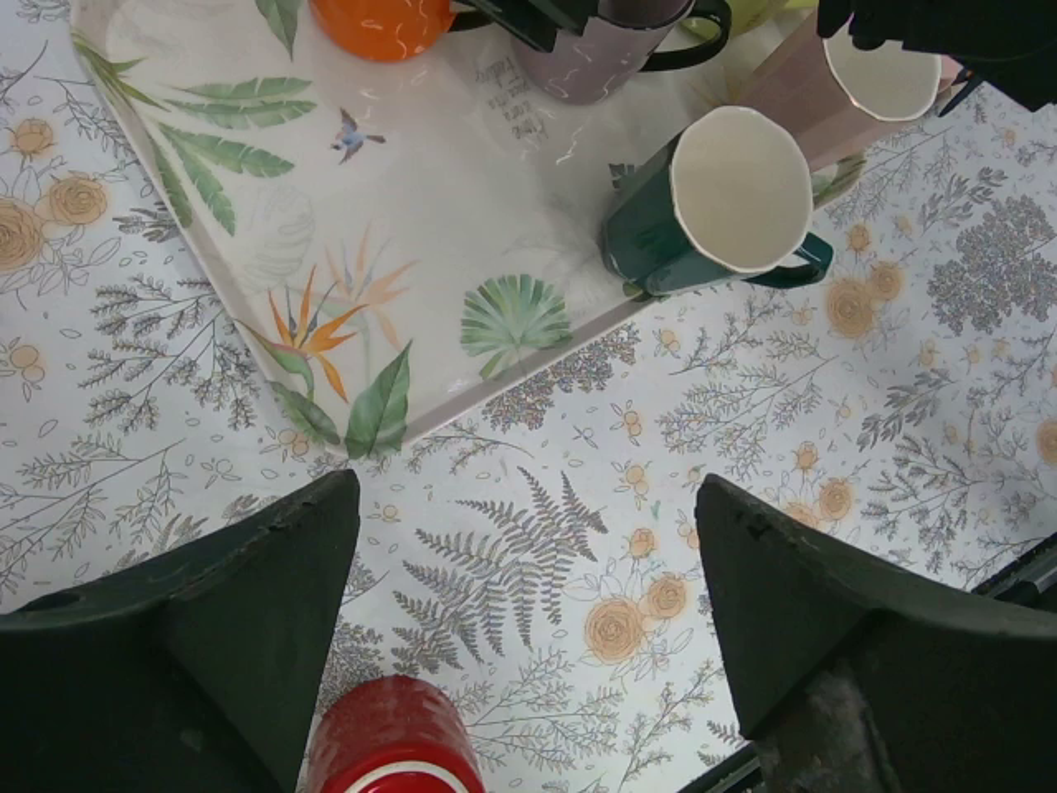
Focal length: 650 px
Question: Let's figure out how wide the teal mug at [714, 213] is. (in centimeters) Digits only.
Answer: 10.3

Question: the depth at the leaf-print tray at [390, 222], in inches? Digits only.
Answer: 15.1

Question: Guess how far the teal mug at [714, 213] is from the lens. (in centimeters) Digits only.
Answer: 32.5

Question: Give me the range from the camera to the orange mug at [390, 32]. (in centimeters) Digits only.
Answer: 36.5

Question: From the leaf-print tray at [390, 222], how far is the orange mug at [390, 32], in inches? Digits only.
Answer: 4.2

